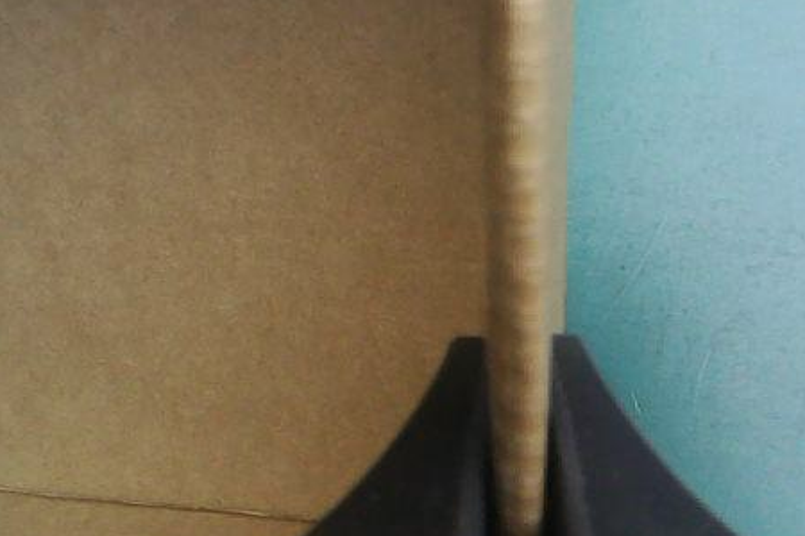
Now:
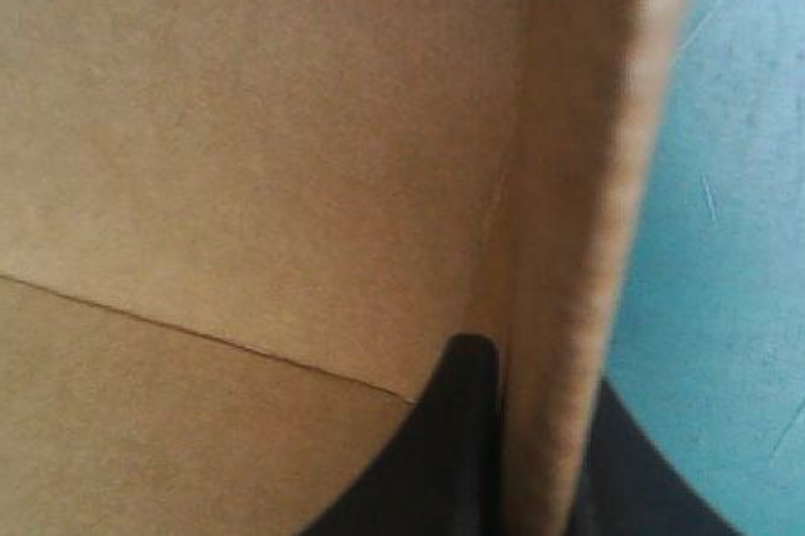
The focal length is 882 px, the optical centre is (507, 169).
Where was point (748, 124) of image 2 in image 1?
[656, 355]
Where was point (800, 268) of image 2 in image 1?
[698, 453]
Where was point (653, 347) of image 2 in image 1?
hidden
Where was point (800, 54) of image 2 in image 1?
[685, 309]
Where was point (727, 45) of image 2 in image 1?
[639, 305]
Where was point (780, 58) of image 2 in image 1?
[673, 312]
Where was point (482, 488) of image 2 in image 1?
on the gripper
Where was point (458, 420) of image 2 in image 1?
on the gripper
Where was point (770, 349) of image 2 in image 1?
hidden
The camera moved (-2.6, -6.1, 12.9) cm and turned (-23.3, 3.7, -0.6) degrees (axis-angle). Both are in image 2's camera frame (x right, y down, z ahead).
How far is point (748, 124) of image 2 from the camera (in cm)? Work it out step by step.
Match in image 1: (656, 355)
Lens distortion: small
With the camera's turn undone = (656, 355) rotated by (23.3, -3.7, 0.6) degrees = (597, -8)
Disparity in x = 597 - 748 = -151 px
Pixels from centre = 597 - 507 = 90 px
Depth = (focal length * move right - pixels from centre * move ahead) / disparity = (882 * (-2.6) - 90 * 12.9) / (-151) = (-2293.2 - 1161) / (-151) = -3454.2 / (-151) = 22.9 cm
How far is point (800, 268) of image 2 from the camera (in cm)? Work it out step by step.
Match in image 1: (698, 453)
Lens distortion: small
With the camera's turn undone = (698, 453) rotated by (23.3, -3.7, 0.6) degrees = (630, 85)
Disparity in y = 85 - 268 = -183 px
Pixels from centre = 85 - 169 = -84 px
Depth = (focal length * move down - pixels from centre * move ahead) / disparity = (882 * (-6.1) - (-84) * 12.9) / (-183) = (-5380.2 - (-1083.6)) / (-183) = -4296.6 / (-183) = 23.5 cm
